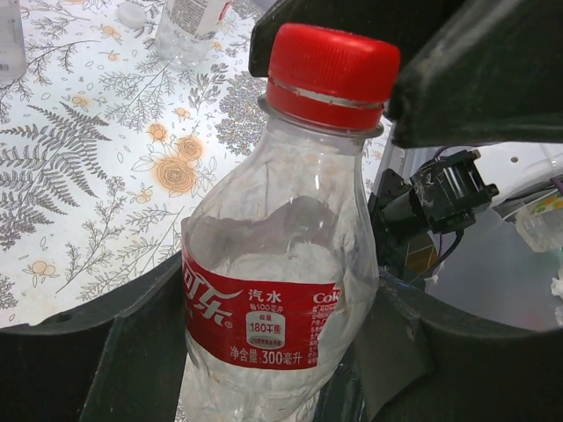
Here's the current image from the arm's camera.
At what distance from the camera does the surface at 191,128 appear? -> 16.1 inches
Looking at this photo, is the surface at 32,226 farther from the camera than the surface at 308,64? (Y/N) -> Y
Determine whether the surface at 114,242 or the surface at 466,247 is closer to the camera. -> the surface at 114,242
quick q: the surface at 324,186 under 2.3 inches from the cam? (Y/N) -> N
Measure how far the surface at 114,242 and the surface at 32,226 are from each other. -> 2.6 inches
